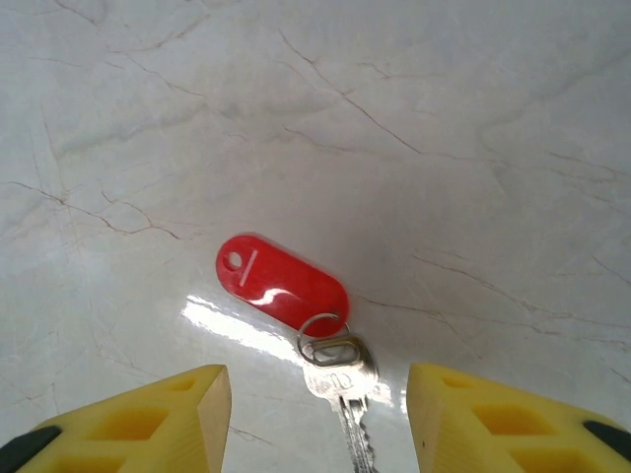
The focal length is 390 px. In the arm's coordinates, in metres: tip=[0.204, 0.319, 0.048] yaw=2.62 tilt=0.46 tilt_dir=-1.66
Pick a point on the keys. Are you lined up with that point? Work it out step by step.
Keys: pixel (340, 378)
Spot straight below the gripper: (338, 339)
Error right in the picture ≈ 0.001 m
Error up in the picture ≈ -0.013 m
Picture right, in the arm's axes = (cos(yaw), sin(yaw)) = (cos(2.62), sin(2.62)) = (-0.867, 0.498)
Picture up, in the arm's axes = (-sin(yaw), cos(yaw)) = (-0.498, -0.867)
Move = error right × picture right + error up × picture up = 0.001 × (-0.867, 0.498) + (-0.013) × (-0.498, -0.867) = (0.006, 0.012) m
Goal = tip + move = (0.204, 0.319) + (0.006, 0.012) = (0.210, 0.331) m
Distance to move = √(0.006² + 0.012²) = 0.013 m
Lined up (within 0.02 m)? 0.013 < 0.02, so yes
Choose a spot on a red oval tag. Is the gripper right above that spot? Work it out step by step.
Red oval tag: pixel (281, 281)
Spot straight below the gripper: (338, 339)
Error right in the picture ≈ -0.019 m
Error up in the picture ≈ 0.019 m
Picture right, in the arm's axes = (cos(yaw), sin(yaw)) = (cos(2.62), sin(2.62)) = (-0.867, 0.498)
Picture up, in the arm's axes = (-sin(yaw), cos(yaw)) = (-0.498, -0.867)
Move = error right × picture right + error up × picture up = -0.019 × (-0.867, 0.498) + 0.019 × (-0.498, -0.867) = (0.007, -0.026) m
Goal = tip + move = (0.204, 0.319) + (0.007, -0.026) = (0.211, 0.293) m
Distance to move = √(0.007² + (-0.026)²) = 0.027 m
Lined up (within 0.02 m)? 0.027 ≥ 0.02, so no
